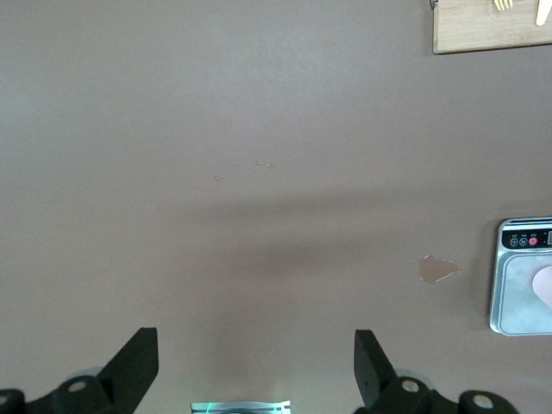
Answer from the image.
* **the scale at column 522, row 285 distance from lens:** 529 mm
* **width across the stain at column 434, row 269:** 55 mm
